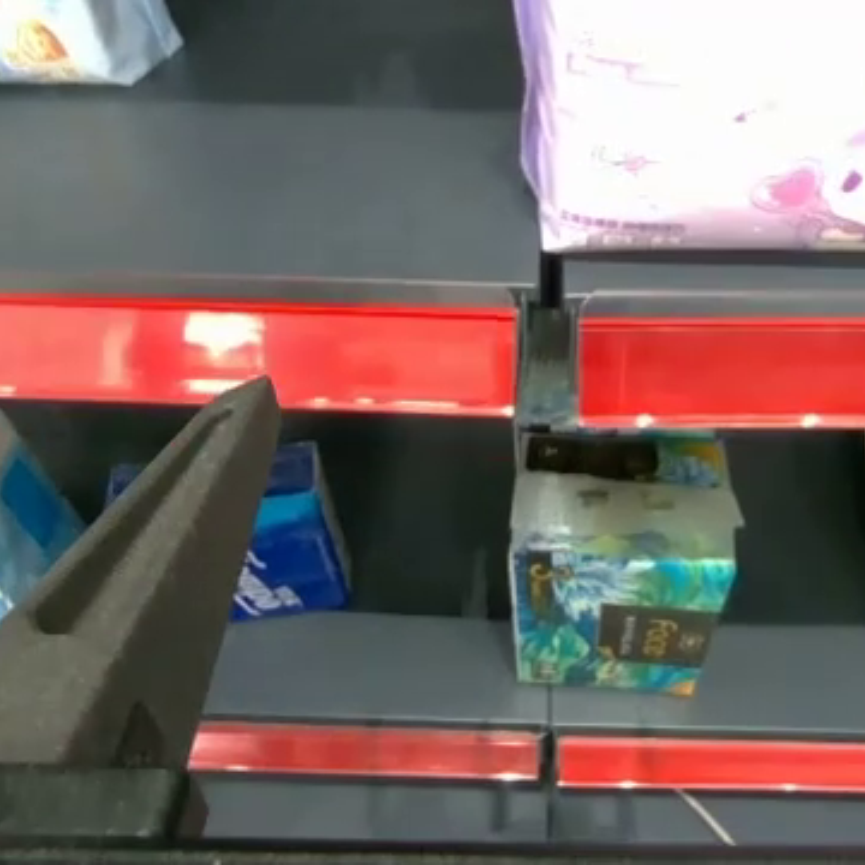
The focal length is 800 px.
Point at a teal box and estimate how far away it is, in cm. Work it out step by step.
Pixel: (628, 589)
Opposite edges: (510, 554), (736, 565)
Size in pixels = sqrt((736 - 510)^2 + (565 - 554)^2) = 226 px
Physical size: about 13.0 cm
Depth = focal length * physical size / size in pixels = 800 * 13.0 / 226 = 46.0 cm
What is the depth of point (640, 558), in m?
0.46
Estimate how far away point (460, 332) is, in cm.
28.2
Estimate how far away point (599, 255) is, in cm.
29.7
